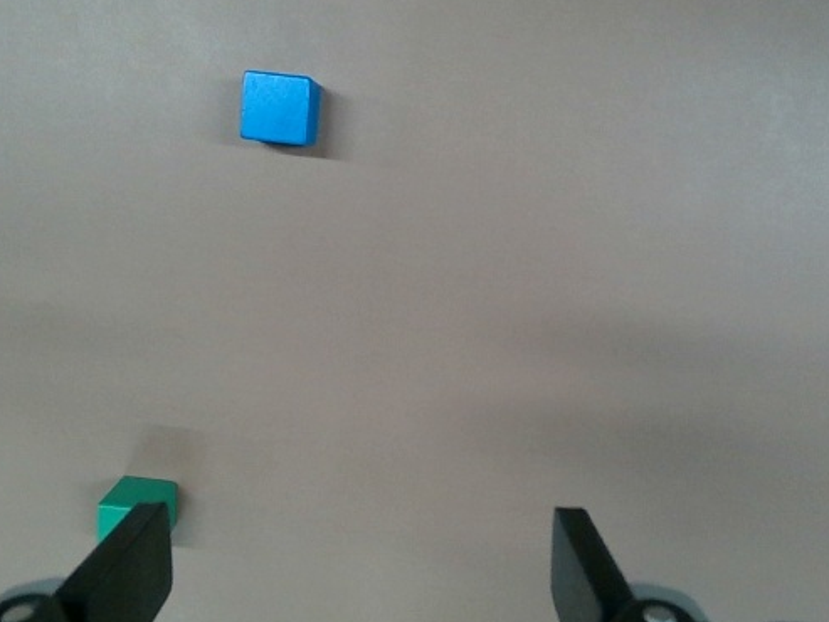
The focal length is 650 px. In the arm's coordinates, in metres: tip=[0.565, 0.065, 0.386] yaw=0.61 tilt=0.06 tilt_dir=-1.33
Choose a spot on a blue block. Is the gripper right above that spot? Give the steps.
Blue block: at (281, 103)
Going straight down, the gripper lands at: (404, 277)
Gap right in the image: about -0.085 m
Gap up in the image: about 0.138 m
Image right, in the arm's axes = (cos(yaw), sin(yaw)) = (cos(0.61), sin(0.61)) = (0.820, 0.573)
Image up, in the arm's axes = (-sin(yaw), cos(yaw)) = (-0.573, 0.820)
Move = gap right * image right + gap up * image up = -0.085 * (0.820, 0.573) + 0.138 * (-0.573, 0.820) = (-0.149, 0.064) m
New position = tip + move = (0.565, 0.065) + (-0.149, 0.064) = (0.416, 0.129) m
Distance to move = sqrt((-0.149)^2 + 0.064^2) = 0.162 m
Lined up (within 0.02 m)? 0.162 >= 0.02, so no
